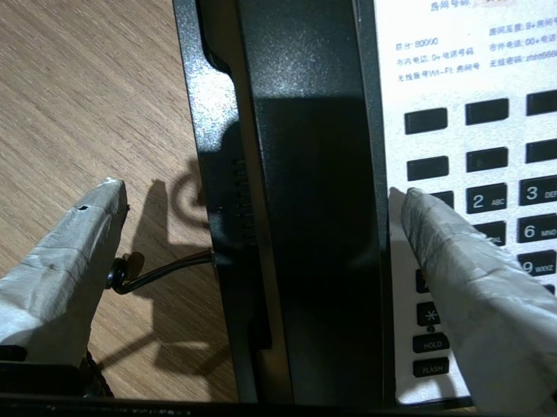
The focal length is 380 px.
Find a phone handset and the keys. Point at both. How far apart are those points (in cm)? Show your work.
Phone handset: at (316, 202), depth ≈ 11.5 cm
Keys: at (487, 200), depth ≈ 13.6 cm
Offset across the image ≈ 6.7 cm
Depth offset = 13.6 − 11.5 = 2.1 cm
Distance = √(offset across the image² + depth offset²) = √(6.7² + 2.1²) = 7.0 cm
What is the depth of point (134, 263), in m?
0.195
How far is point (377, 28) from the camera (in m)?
0.124
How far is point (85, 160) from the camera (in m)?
0.186
